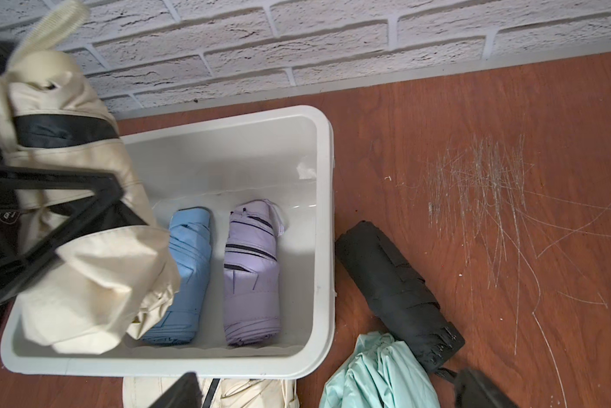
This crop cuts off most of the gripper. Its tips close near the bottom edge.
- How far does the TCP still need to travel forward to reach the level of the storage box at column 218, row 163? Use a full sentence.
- Depth-wise, along the approach, the storage box at column 218, row 163 lies in front of the fingers by 26.2 cm.
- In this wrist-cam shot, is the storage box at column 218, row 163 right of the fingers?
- no
